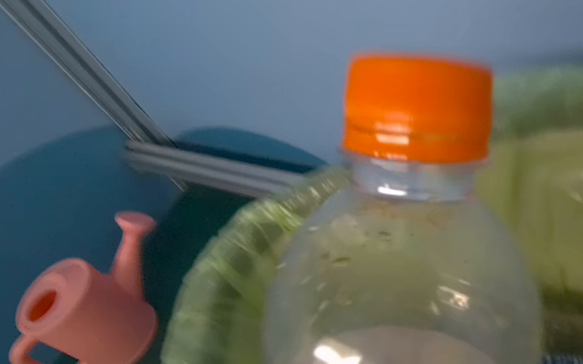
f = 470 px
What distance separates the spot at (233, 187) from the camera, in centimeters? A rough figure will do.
Depth: 69 cm.
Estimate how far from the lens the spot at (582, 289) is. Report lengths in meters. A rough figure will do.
0.28 m.
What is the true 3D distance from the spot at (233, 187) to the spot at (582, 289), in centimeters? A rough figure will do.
50 cm
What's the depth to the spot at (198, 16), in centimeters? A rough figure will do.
The camera is 51 cm from the spot at (198, 16).
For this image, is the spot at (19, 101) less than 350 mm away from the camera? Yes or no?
no
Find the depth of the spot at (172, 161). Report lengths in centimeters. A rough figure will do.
Close to 77 cm.
